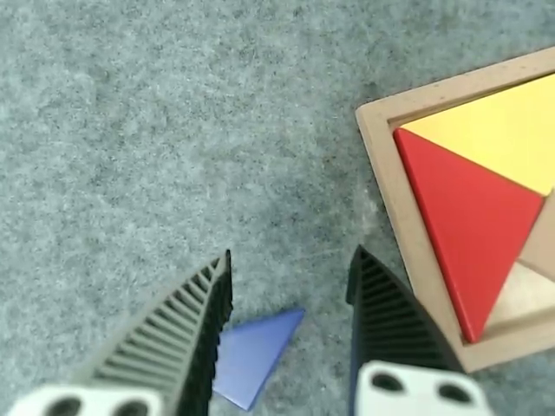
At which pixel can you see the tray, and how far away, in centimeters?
(377, 138), 17.5 centimeters

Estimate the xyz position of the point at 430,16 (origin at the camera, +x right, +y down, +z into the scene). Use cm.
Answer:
(7.3, -9.2, 18.7)

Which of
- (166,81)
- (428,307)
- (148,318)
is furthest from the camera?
(166,81)

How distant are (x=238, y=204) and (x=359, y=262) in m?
0.077

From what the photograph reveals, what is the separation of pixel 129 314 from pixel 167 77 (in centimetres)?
11.3

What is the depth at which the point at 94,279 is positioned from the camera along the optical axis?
18.1 centimetres

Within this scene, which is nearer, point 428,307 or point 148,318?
point 148,318

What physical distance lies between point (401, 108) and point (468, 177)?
4.2 centimetres

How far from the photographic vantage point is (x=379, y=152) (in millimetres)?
174

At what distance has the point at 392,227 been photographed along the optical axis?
17.6cm

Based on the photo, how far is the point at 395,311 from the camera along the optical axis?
0.100 metres

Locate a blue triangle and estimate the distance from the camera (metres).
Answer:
(257,355), 0.167 metres

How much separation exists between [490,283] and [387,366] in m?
0.110

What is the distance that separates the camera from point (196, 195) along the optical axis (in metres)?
0.183

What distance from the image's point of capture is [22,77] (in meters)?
0.191

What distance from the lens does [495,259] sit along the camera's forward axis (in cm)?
16.6

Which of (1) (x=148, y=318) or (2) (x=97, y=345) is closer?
(1) (x=148, y=318)

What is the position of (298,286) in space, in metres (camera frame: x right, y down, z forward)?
(0.010, 0.036, 0.177)

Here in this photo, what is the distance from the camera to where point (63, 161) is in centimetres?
18.6
